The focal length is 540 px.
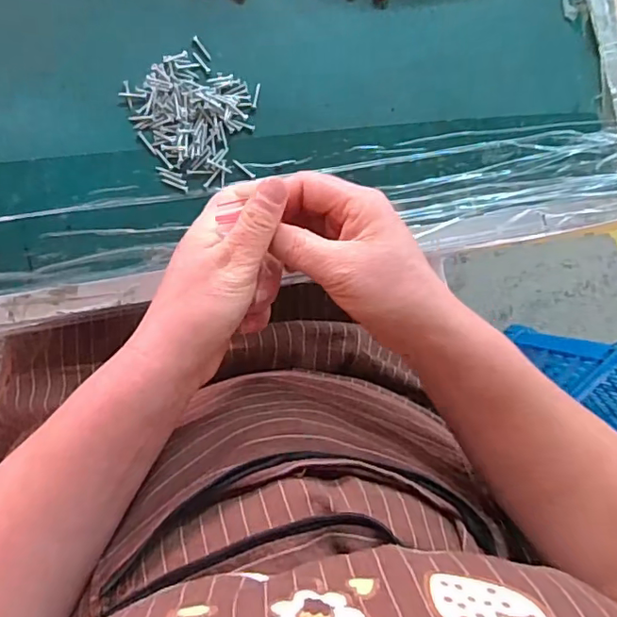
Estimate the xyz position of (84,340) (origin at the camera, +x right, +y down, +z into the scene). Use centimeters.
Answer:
(-17.7, 2.4, 41.5)

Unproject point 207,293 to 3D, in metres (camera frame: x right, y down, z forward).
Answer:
(-0.054, -0.009, 0.282)

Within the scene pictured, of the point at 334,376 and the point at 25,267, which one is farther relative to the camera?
the point at 334,376

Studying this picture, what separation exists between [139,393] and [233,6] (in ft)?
0.97

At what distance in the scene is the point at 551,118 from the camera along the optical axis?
423 mm

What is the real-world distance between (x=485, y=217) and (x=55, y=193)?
322 millimetres

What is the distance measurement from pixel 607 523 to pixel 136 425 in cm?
24.8

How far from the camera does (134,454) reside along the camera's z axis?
293 mm

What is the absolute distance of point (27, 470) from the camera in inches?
10.59

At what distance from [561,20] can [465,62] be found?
3.42 inches

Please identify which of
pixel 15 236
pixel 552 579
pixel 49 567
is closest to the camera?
pixel 552 579

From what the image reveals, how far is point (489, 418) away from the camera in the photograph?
0.32m

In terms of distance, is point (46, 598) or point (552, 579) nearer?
point (552, 579)

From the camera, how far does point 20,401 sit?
0.40 m

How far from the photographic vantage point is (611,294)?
131.0 centimetres

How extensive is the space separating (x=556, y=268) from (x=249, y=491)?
1.16 meters

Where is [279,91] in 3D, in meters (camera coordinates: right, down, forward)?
(-0.022, -0.166, 0.390)

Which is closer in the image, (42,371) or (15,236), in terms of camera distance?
(15,236)

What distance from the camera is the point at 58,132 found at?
1.188 feet

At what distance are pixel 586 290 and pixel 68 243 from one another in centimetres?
122.5

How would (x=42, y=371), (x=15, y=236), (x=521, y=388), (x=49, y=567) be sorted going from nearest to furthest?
1. (x=49, y=567)
2. (x=521, y=388)
3. (x=15, y=236)
4. (x=42, y=371)

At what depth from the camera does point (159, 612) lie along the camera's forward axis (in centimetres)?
21.6

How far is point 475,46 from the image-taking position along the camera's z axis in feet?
1.36
